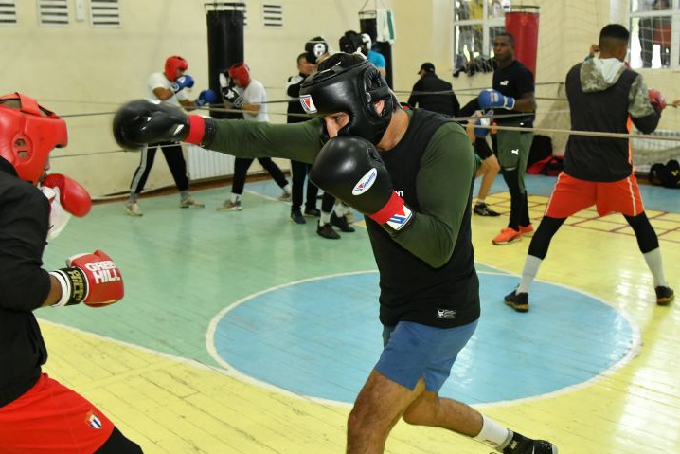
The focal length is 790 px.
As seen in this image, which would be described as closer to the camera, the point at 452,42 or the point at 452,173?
the point at 452,173

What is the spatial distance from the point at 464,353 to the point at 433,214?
2.27m

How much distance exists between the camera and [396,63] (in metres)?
12.6

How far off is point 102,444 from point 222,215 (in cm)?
647

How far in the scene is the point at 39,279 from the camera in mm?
1925

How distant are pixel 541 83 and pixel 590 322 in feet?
22.0

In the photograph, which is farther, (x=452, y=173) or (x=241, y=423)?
(x=241, y=423)

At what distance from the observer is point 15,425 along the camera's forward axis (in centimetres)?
200

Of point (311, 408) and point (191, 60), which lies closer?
point (311, 408)

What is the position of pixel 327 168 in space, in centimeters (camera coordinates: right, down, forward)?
(-3, -15, 201)

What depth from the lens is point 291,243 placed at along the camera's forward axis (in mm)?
7125

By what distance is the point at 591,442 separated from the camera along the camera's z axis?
130 inches

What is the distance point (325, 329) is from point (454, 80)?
8.01 m

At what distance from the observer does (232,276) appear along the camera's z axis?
6.09 m

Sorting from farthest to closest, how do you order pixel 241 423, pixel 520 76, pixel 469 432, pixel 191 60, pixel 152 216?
pixel 191 60
pixel 152 216
pixel 520 76
pixel 241 423
pixel 469 432

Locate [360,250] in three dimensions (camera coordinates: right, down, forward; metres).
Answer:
(0.18, 0.20, 6.80)

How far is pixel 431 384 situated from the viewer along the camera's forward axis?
8.17 ft

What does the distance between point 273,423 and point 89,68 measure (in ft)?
22.7

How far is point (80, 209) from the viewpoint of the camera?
2239mm

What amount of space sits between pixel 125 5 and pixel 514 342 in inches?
276

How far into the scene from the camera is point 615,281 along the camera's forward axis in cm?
568

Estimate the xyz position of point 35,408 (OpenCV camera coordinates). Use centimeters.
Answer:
(-77, 46, 202)

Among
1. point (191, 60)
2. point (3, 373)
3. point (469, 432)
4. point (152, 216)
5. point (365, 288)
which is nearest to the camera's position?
point (3, 373)
